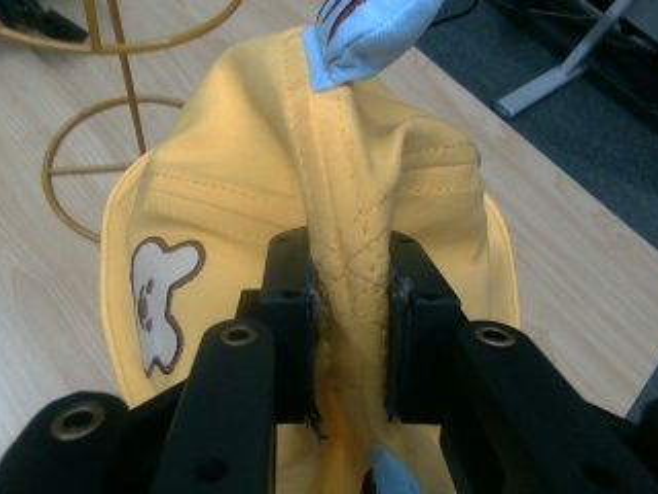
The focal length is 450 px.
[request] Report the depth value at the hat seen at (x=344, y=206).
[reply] 8.8 cm.
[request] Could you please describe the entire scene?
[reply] In the foreground, two black gripper fingers hold a folded section of a yellow fabric hat decorated with a white bear-like patch. Beneath it is a light wood-patterned surface, with a golden wire stand at the upper left. A dark carpeted area and a grey metal leg are visible at the upper right.
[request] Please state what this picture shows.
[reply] A black gripper is pinching the fabric of a yellow hat with light blue parts and a white animal patch.
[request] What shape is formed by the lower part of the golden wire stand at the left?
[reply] It forms a round ring.
